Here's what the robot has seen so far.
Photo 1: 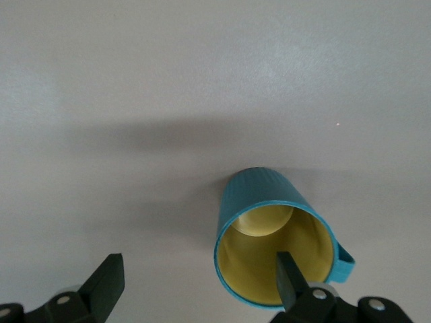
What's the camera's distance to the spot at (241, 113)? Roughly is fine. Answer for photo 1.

242mm

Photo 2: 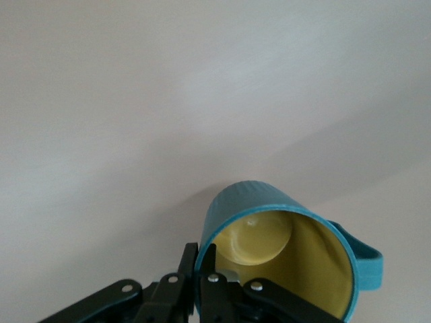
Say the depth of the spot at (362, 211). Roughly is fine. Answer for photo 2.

305mm

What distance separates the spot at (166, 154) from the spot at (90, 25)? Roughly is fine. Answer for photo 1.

132mm

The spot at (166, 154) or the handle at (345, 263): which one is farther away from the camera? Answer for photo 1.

the spot at (166, 154)

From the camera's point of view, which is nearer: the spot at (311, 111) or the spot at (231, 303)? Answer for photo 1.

the spot at (311, 111)

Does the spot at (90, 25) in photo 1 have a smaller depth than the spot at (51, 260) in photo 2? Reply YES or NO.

YES

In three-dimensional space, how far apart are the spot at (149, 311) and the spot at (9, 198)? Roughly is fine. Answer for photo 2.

307mm

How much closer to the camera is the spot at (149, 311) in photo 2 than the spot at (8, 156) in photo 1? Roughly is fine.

171mm

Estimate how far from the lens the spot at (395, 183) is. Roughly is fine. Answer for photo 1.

251mm

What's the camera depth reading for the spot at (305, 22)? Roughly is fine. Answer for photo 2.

269mm

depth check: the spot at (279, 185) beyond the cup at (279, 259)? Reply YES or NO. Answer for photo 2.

YES

